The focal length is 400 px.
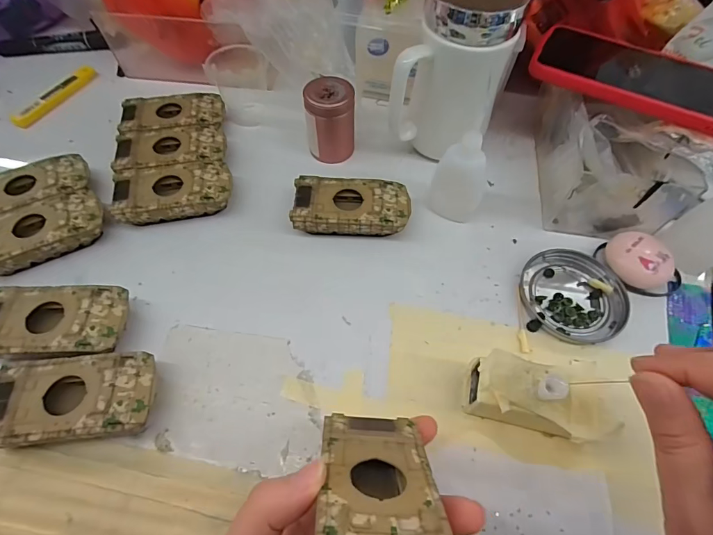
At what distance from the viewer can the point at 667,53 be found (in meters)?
0.37

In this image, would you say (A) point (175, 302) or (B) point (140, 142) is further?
(B) point (140, 142)

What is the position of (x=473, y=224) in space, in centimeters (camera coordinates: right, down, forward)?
(10.4, -3.8, 35.0)

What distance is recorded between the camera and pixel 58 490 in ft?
0.77

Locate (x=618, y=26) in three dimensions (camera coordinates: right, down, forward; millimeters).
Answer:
(237, -219, 358)

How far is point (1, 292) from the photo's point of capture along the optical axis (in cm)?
28.2

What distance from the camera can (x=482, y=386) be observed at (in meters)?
0.24

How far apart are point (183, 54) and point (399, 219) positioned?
315mm

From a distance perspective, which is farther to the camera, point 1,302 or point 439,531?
point 1,302

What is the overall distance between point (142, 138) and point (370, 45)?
0.777ft

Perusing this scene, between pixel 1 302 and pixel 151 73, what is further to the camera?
pixel 151 73

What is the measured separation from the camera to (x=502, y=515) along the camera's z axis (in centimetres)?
23.6

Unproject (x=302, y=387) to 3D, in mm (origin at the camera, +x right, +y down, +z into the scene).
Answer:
(-37, 83, 274)

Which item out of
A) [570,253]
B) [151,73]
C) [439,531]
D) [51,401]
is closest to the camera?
[439,531]

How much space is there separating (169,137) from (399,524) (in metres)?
0.37

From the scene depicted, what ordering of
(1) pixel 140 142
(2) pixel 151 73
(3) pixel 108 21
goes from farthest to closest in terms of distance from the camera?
(2) pixel 151 73
(3) pixel 108 21
(1) pixel 140 142

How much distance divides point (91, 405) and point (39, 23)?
0.51 m

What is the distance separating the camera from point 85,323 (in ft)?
0.89

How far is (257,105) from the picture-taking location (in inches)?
17.13

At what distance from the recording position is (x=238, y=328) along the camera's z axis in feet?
0.98

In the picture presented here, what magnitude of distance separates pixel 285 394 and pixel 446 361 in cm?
11.5

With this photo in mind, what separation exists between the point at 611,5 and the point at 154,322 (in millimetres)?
467

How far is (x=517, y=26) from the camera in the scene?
29.7cm
